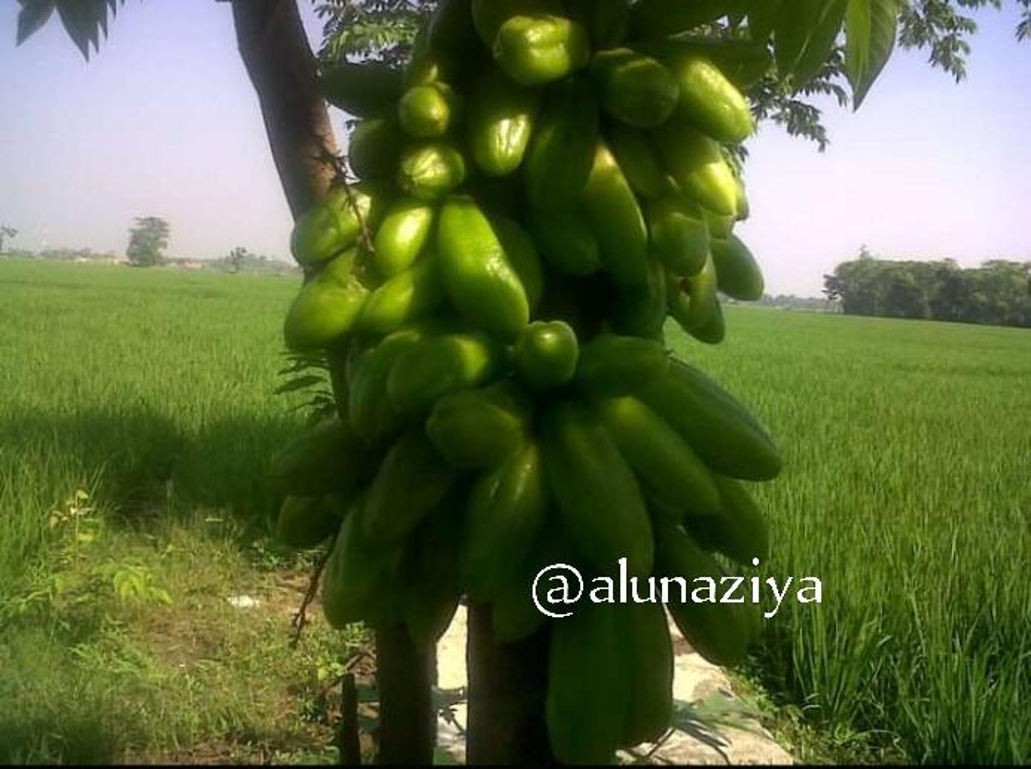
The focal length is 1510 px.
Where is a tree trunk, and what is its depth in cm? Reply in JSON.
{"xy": [506, 696], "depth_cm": 65.9}
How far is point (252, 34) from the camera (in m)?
0.756
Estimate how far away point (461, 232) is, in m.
0.672
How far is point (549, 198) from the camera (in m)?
0.683
